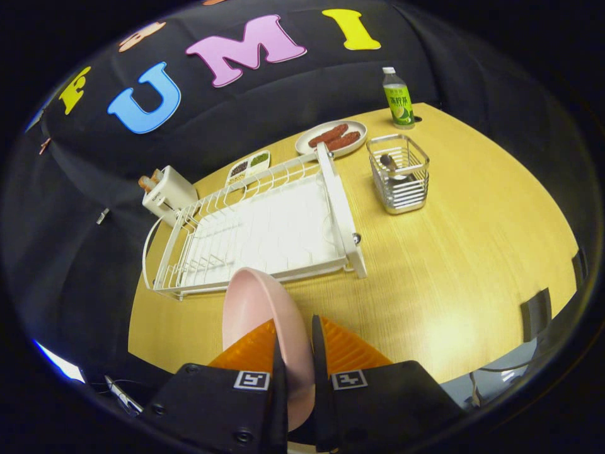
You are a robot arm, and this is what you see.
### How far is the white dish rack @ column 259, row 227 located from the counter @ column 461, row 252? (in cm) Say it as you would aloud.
thirty-seven centimetres

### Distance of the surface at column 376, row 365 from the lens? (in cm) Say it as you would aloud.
seven centimetres

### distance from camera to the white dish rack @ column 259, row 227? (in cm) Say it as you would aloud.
forty-two centimetres

